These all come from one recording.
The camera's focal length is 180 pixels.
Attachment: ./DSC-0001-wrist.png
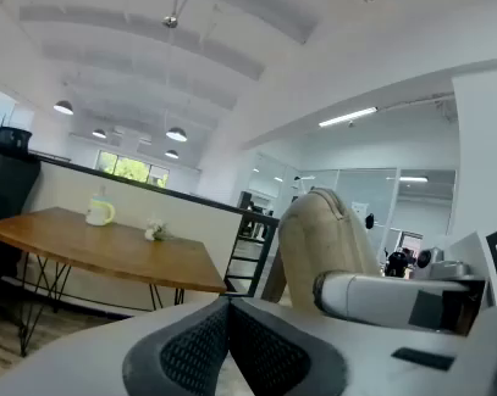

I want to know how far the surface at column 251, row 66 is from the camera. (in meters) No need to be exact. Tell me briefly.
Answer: I'd say 3.2 m.
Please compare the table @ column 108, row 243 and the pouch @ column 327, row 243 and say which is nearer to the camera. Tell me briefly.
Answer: The pouch, I think.
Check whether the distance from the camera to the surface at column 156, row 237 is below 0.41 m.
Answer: Nope.
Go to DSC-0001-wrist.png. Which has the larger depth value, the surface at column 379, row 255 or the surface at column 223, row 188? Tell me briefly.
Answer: The surface at column 223, row 188, it's more distant.
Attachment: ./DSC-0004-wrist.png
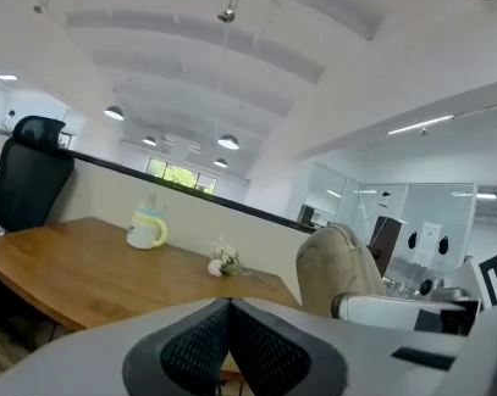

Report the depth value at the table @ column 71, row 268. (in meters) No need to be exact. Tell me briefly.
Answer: Somewhere near 0.3 m.
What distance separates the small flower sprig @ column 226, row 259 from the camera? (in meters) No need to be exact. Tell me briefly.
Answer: Estimated at 0.7 m.
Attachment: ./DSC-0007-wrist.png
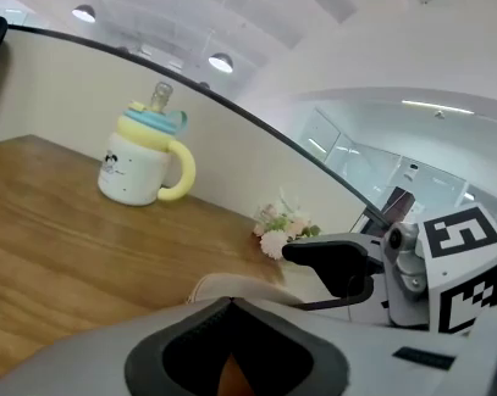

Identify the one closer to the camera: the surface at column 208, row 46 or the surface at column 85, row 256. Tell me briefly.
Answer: Pretty sure it's the surface at column 85, row 256.
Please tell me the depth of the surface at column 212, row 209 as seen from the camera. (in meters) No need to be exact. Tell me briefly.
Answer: Maybe 0.5 m.
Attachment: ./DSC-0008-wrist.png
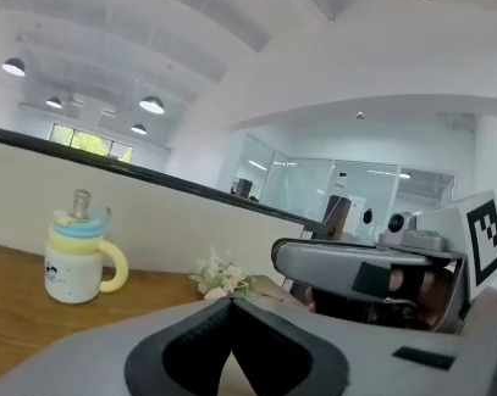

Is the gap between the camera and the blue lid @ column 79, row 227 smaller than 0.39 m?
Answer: Yep.
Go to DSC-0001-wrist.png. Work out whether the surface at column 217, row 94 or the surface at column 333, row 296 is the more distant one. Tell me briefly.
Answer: That would be the surface at column 217, row 94.
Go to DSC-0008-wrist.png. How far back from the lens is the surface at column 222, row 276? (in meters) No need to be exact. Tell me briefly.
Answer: It's 0.4 m away.
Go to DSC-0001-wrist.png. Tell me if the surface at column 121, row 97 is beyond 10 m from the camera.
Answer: Nope.
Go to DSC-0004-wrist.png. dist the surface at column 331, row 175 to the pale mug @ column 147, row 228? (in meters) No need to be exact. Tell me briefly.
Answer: They're about 4.0 m apart.
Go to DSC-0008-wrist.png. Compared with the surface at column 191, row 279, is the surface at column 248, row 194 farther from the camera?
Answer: Yep.
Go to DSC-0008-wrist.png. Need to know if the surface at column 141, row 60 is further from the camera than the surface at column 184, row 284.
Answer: Yep.
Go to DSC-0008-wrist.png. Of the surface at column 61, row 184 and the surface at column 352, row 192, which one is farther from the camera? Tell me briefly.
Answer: The surface at column 352, row 192 lies farther out.
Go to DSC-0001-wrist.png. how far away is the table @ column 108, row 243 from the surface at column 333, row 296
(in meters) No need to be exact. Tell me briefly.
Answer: Roughly 0.9 m in a straight line.
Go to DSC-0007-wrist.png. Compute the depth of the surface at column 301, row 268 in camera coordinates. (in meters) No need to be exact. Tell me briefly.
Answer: Approximately 0.4 m.
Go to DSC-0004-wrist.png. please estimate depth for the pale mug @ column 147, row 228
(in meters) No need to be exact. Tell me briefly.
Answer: Its depth is about 0.6 m.
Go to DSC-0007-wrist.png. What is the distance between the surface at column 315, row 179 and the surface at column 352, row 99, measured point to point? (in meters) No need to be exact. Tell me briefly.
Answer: 2.0 m
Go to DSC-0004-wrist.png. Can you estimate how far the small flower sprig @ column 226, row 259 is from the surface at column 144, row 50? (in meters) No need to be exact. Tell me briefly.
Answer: The distance is about 4.5 m.
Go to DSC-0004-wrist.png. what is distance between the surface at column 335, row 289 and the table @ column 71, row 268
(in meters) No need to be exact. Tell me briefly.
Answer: Best guess: 0.6 m.
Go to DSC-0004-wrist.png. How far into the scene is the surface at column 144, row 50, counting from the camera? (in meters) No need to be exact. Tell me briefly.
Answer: Estimated at 2.9 m.
